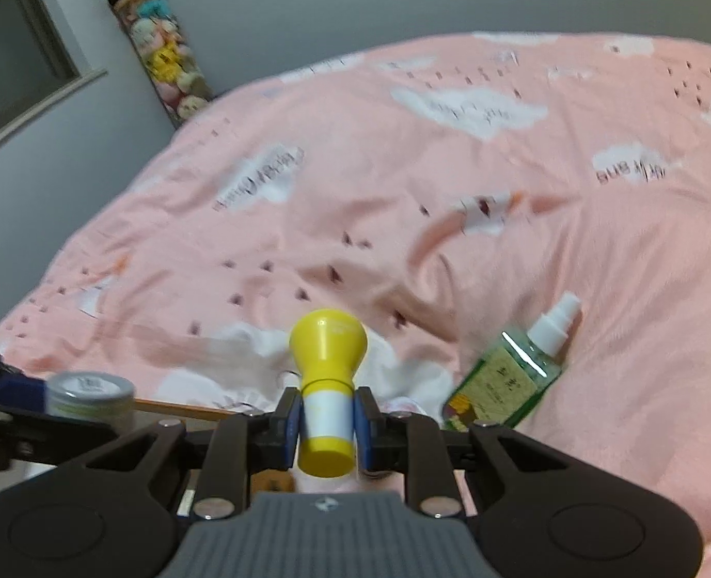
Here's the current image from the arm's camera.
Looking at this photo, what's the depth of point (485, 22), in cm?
142.3 cm
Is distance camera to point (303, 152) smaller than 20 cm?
no
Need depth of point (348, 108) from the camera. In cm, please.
50.1 cm
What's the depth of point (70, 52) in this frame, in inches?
48.8 in
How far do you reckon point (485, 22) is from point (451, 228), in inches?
67.9 in
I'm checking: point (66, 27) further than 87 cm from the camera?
yes
